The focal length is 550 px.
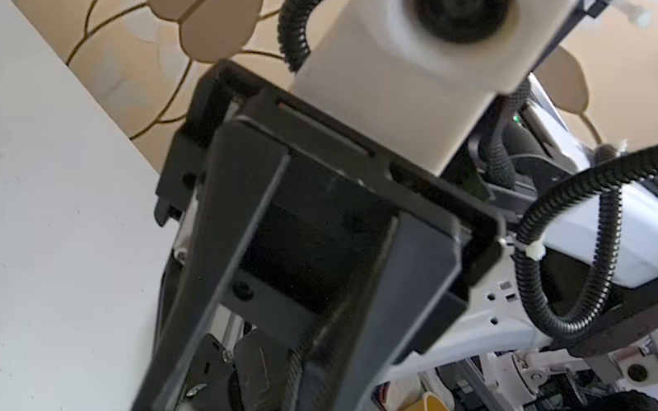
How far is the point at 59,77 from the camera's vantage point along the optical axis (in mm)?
612

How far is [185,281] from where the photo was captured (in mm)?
126

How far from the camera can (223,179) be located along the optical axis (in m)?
0.140

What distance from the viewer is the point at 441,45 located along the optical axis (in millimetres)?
124

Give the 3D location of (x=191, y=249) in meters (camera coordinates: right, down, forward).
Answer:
(-0.034, 0.010, 0.131)

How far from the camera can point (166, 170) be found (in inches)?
7.13

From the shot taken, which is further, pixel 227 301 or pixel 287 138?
pixel 227 301

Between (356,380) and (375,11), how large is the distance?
3.01 inches

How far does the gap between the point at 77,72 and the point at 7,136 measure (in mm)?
243

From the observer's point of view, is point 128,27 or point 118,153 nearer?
point 118,153

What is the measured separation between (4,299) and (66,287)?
0.222 ft

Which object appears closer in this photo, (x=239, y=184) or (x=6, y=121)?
(x=239, y=184)

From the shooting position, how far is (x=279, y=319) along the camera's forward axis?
0.184 meters

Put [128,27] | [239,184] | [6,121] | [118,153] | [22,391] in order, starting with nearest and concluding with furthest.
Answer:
[239,184] < [22,391] < [6,121] < [118,153] < [128,27]

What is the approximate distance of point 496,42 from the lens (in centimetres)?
11.7

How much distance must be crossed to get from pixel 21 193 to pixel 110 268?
0.115 meters

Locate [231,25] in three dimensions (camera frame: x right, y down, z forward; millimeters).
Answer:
(-129, -215, 684)

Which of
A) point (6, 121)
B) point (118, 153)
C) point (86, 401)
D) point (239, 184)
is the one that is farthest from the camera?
point (118, 153)

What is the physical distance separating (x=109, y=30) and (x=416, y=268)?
668 millimetres

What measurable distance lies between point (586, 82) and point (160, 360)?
684 millimetres

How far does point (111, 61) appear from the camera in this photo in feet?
2.317

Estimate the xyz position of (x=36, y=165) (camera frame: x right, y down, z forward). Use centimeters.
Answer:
(-29.9, -3.7, 51.4)

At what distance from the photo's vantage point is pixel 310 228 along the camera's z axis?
0.166 metres
